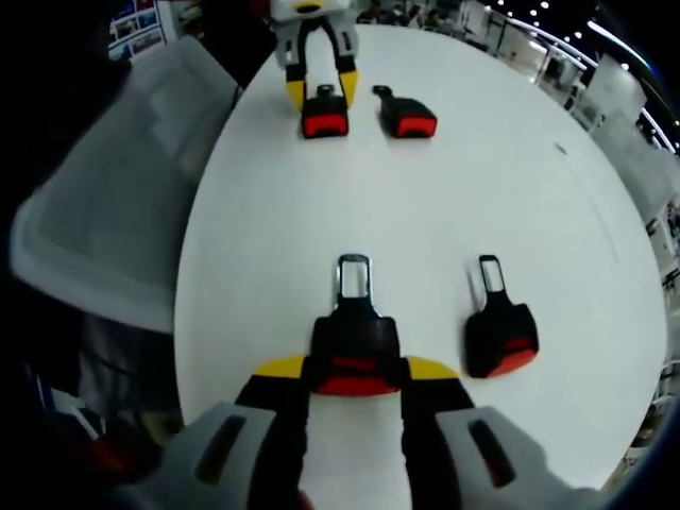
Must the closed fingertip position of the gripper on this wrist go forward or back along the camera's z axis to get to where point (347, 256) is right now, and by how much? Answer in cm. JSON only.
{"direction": "forward", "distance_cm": 3.2}

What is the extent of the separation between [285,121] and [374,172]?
0.479 ft

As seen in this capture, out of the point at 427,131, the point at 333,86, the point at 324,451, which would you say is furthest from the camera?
the point at 333,86

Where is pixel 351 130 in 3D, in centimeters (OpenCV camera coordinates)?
(0.5, -14.5, 22.3)

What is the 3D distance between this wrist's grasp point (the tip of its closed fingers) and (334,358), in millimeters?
22

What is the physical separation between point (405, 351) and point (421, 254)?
70 mm

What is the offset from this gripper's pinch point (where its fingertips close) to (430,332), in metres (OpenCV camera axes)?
(0.052, -0.013, 0.011)

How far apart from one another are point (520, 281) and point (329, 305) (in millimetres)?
159

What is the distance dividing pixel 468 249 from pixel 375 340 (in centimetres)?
10.6

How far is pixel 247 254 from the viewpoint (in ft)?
0.531

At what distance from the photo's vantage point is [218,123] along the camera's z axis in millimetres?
269

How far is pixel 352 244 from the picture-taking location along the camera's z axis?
0.164 meters

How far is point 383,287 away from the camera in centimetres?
15.0

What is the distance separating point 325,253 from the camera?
161 millimetres

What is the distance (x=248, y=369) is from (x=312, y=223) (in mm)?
117

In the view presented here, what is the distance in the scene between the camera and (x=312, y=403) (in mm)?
119

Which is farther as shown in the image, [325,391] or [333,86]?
[333,86]

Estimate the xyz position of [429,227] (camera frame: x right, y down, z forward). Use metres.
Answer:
(0.066, -0.025, 0.169)

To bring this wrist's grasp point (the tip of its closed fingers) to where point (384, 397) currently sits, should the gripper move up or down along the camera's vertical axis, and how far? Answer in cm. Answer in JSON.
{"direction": "down", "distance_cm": 2.5}

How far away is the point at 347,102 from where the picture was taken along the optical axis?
0.698 ft

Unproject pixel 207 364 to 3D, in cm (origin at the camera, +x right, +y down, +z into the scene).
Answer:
(-10.0, 7.6, 12.6)

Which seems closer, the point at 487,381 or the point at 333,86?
the point at 487,381

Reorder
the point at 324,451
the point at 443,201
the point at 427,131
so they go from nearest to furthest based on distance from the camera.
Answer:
the point at 324,451
the point at 443,201
the point at 427,131

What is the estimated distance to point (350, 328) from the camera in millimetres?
122

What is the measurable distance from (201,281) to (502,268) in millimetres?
245

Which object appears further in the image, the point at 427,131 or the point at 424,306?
the point at 427,131

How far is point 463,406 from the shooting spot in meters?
0.060
